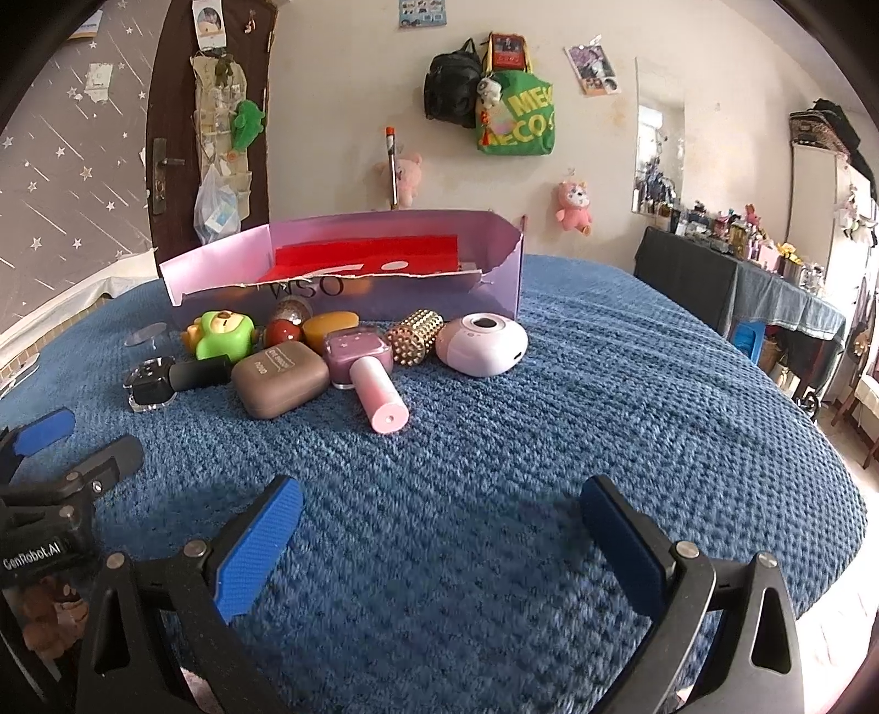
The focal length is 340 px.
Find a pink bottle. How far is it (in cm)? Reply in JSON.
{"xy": [373, 378], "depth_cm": 15.0}
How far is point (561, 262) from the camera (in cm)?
44.9
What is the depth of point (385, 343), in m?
0.18
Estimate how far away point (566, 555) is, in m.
0.09
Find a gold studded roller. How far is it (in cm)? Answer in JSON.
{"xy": [415, 335], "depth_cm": 18.2}
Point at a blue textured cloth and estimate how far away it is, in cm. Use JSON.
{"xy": [604, 396], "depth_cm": 16.2}
